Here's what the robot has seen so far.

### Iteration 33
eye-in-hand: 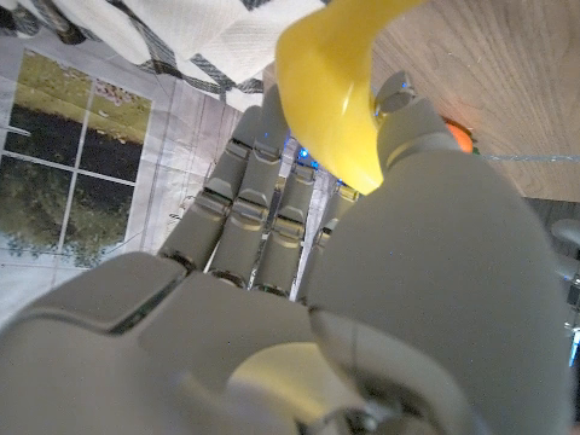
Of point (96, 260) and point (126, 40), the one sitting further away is point (96, 260).
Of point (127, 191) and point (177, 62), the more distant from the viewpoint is point (127, 191).

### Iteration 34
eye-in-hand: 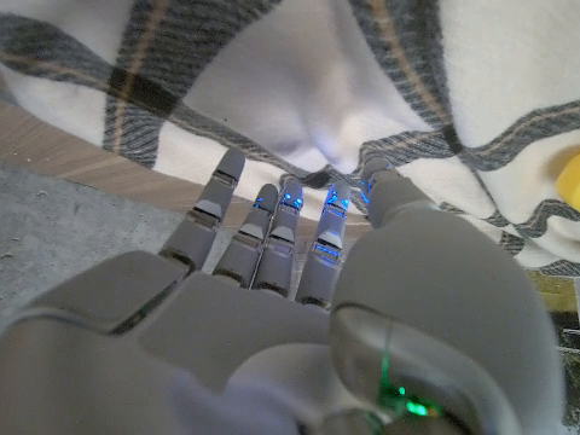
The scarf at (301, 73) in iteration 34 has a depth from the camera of 6 in.
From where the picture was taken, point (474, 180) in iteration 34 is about 9 in away.
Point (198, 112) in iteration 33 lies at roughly 19 in from the camera.
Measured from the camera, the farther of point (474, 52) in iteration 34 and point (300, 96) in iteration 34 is point (300, 96) in iteration 34.
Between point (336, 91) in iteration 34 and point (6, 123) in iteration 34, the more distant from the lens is point (6, 123) in iteration 34.
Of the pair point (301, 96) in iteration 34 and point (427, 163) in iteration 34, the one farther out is point (427, 163) in iteration 34.
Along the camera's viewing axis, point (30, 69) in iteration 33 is 14 in out.
